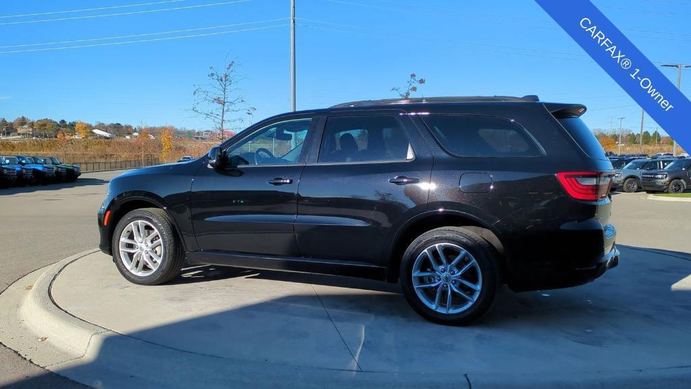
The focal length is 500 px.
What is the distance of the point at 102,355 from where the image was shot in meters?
3.63

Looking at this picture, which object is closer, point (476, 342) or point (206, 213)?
point (476, 342)

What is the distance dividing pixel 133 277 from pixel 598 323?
4.49m

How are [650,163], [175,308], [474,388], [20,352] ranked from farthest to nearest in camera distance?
[650,163]
[175,308]
[20,352]
[474,388]

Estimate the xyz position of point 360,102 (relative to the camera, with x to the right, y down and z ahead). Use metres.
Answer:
(0.15, -0.94, 5.16)

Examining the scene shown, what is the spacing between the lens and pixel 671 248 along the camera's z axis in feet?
26.9

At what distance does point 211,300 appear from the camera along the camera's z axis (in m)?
4.74

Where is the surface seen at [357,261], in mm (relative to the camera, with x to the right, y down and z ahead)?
(110, 592, 4441)

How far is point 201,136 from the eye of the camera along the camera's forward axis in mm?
23078

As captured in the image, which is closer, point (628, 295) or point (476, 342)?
point (476, 342)

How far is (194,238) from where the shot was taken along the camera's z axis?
5.04 m

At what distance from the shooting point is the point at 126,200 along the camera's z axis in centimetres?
530

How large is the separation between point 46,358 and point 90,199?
55.6 feet

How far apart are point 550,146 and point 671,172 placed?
22.2m

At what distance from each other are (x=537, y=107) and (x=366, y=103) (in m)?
1.68

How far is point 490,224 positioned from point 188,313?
266 cm

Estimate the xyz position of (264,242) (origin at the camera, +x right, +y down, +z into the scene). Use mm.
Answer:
(-757, 453, 4730)

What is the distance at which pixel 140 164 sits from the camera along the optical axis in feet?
212

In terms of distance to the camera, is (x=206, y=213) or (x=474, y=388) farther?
(x=206, y=213)

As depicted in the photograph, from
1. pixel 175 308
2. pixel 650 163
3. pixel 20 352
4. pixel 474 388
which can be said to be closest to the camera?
pixel 474 388

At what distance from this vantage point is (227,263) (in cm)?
496

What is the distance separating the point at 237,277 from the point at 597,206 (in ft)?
12.3

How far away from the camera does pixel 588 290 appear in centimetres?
533
